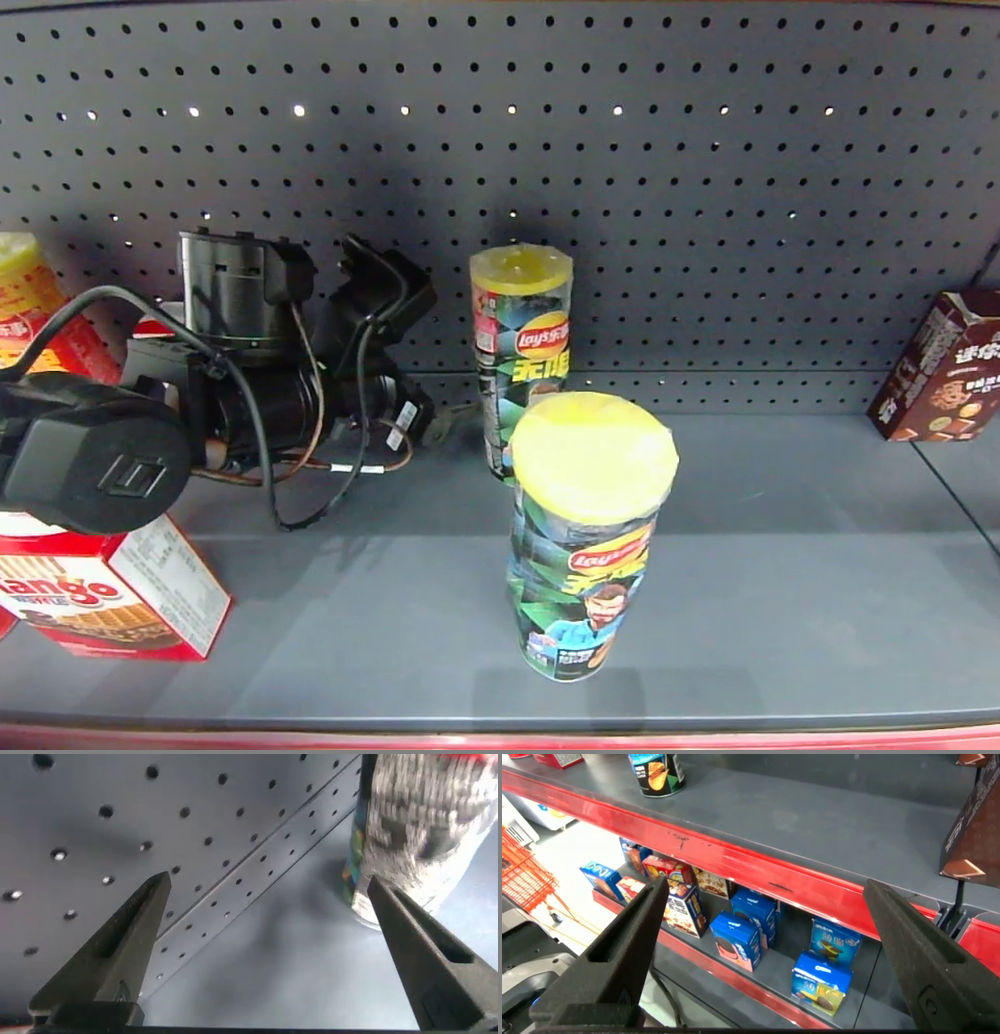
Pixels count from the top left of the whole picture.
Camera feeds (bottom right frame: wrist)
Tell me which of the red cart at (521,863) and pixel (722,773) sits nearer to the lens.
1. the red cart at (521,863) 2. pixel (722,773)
2
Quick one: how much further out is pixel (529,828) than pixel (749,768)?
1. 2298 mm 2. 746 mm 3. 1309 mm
3
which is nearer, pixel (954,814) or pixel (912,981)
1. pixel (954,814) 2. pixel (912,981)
2
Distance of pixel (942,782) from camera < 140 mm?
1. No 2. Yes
1
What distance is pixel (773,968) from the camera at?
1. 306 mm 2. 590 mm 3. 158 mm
2
